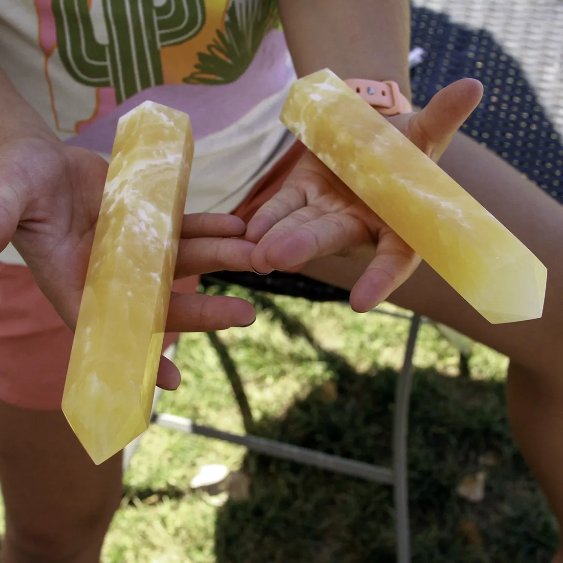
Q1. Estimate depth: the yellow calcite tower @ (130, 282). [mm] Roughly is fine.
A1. Roughly 438 mm from the viewpoint.

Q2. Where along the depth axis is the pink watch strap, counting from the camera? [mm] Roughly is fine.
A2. 526 mm from the camera.

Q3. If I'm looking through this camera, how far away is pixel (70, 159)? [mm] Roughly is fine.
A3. About 479 mm from the camera.

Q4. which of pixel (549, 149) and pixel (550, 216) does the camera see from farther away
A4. Pixel (549, 149) is the more distant one.

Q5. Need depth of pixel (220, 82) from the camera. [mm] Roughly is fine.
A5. Depth: 566 mm.

